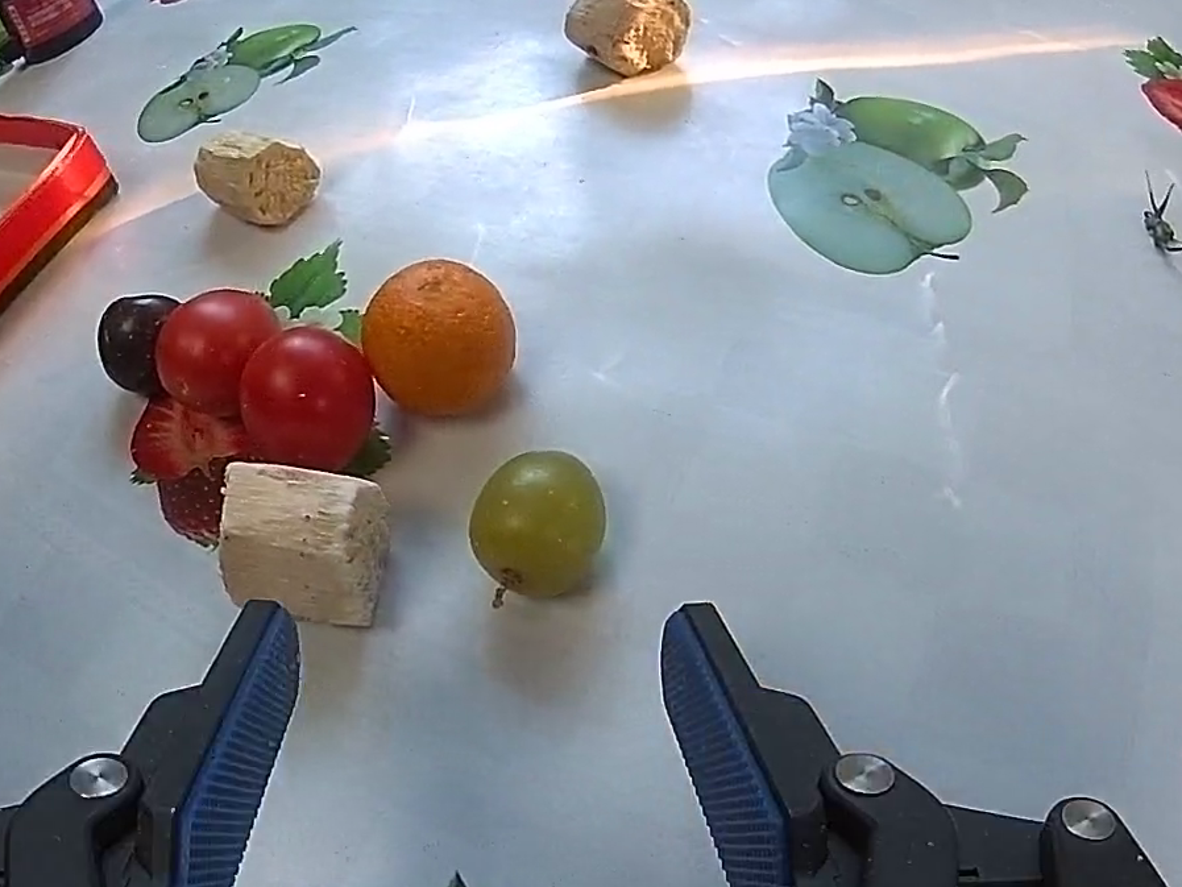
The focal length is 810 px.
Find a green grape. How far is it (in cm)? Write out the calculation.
Position in the image: (538, 525)
Opposite edges: (533, 451), (541, 598)
Size in the image = √((541 − 533)² + (598 − 451)²) = 147 px
Physical size ≈ 2.8 cm
Distance = focal length × physical size / size in the image = 810 × 2.8 / 147 = 15.4 cm
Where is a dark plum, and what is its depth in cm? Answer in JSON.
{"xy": [136, 340], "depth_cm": 20.0}
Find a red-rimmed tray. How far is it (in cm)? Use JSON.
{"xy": [1, 268], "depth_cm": 24.5}
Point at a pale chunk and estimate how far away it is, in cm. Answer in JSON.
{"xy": [305, 544], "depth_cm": 14.7}
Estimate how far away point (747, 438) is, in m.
0.171
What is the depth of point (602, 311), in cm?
20.0
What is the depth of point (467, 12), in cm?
31.6
